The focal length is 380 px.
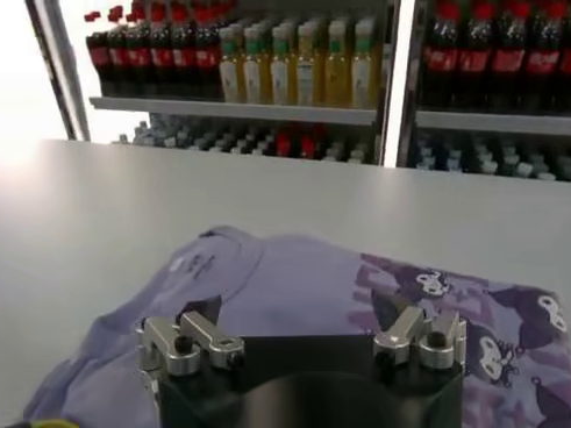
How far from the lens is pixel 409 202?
415 mm

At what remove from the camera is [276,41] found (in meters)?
0.992

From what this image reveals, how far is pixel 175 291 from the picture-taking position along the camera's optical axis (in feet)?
0.915

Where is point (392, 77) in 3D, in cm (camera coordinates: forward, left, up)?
(82.6, -23.3, 29.7)

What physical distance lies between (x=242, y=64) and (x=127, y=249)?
81.3cm

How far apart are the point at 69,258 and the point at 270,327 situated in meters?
0.222

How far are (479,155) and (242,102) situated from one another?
675mm

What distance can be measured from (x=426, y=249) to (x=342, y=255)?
0.305ft

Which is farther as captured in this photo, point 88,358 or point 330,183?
point 330,183

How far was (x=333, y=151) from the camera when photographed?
44.97 inches

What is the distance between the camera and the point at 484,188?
0.437m

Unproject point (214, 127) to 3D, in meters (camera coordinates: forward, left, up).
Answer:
(1.380, 0.256, 0.313)

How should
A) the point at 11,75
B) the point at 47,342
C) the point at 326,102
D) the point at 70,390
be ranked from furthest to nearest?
the point at 11,75 > the point at 326,102 > the point at 47,342 > the point at 70,390

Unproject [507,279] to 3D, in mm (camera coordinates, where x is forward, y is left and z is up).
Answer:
(306, -181, -53)

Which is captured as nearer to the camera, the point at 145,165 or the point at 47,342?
the point at 47,342

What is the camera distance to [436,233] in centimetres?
36.6

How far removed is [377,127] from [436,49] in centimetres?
22.9

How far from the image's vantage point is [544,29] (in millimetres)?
822

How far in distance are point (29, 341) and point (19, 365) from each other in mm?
21

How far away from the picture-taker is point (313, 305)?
259 mm

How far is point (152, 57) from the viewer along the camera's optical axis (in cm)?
110.6

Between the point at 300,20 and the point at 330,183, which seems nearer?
the point at 330,183

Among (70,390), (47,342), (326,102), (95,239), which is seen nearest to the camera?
(70,390)
